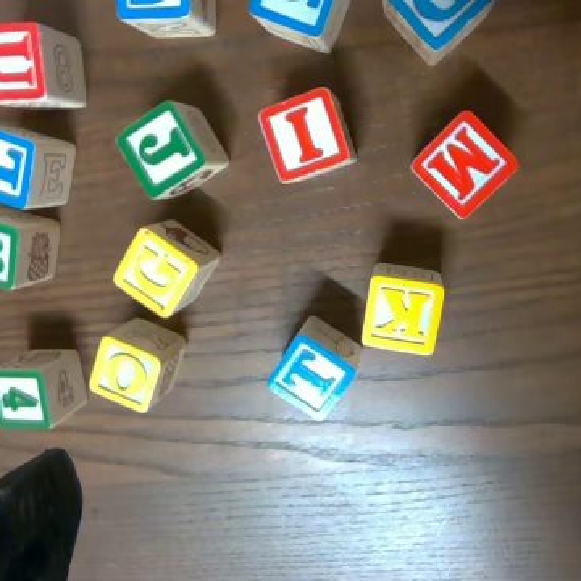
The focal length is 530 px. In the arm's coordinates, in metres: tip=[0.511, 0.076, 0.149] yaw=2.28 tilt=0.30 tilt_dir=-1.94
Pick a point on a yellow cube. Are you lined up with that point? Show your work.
Yellow cube: at (407, 291)
Spot straight below the gripper: (373, 322)
Offset right in the picture: about 0.014 m
Offset up in the picture: about 0.013 m
Picture right, in the arm's axes = (cos(yaw), sin(yaw)) = (cos(2.28), sin(2.28)) = (-0.651, 0.759)
Picture up, in the arm's axes = (-sin(yaw), cos(yaw)) = (-0.759, -0.651)
Move = offset right * picture right + offset up * picture up = 0.014 * (-0.651, 0.759) + 0.013 * (-0.759, -0.651) = (-0.019, 0.002) m
Goal = tip + move = (0.511, 0.076) + (-0.019, 0.002) = (0.492, 0.078) m
Distance to move = sqrt((-0.019)^2 + 0.002^2) = 0.019 m
Lined up (within 0.02 m)? 0.019 < 0.02, so yes
